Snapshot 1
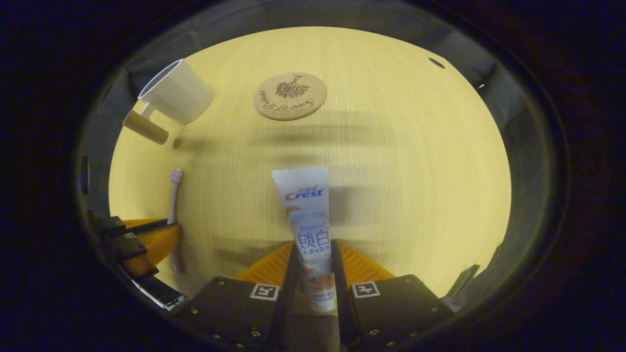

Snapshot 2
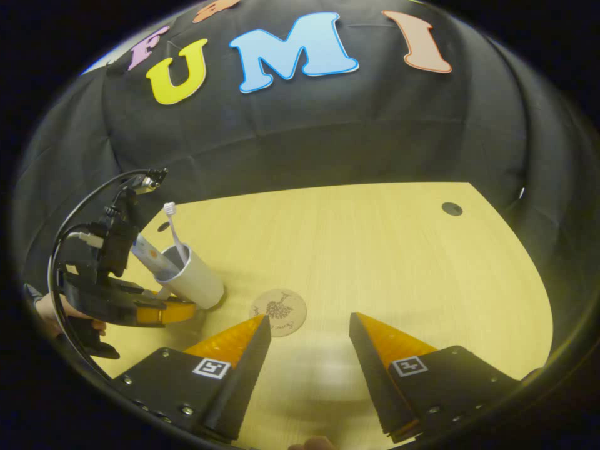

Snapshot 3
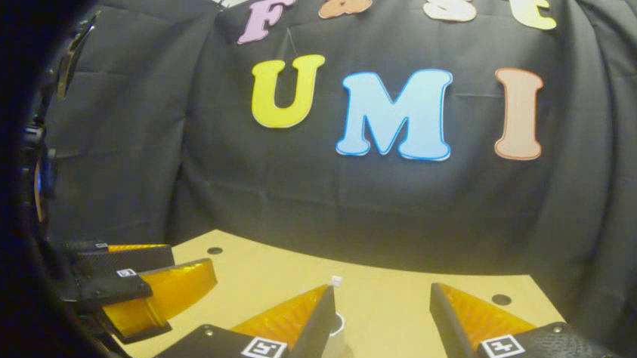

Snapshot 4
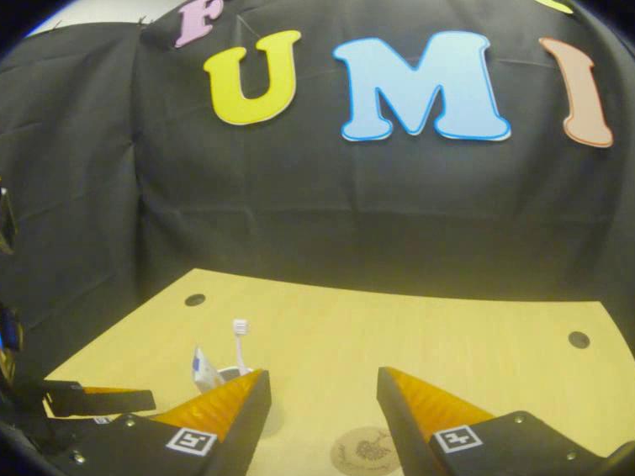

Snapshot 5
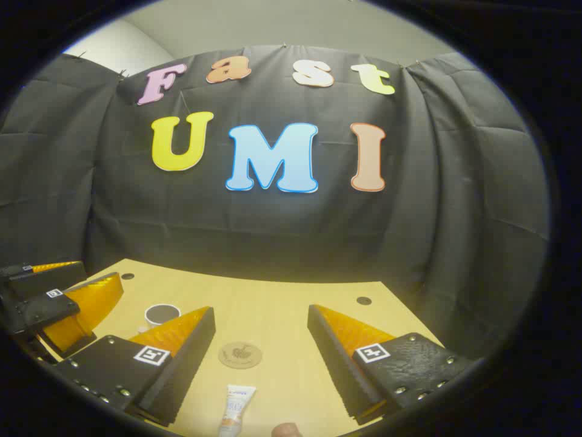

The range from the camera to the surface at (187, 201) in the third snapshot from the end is 106.2 cm.
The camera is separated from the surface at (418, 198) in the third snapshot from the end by 63.0 cm.
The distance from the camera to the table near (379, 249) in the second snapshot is 33.0 cm.
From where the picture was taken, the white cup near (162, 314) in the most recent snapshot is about 26.8 cm away.
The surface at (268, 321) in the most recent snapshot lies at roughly 40.5 cm from the camera.
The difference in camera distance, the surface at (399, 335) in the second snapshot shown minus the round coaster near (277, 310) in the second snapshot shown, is -16.9 cm.
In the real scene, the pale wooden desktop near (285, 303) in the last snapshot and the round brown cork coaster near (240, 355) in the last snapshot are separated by 23.3 cm, point to point.
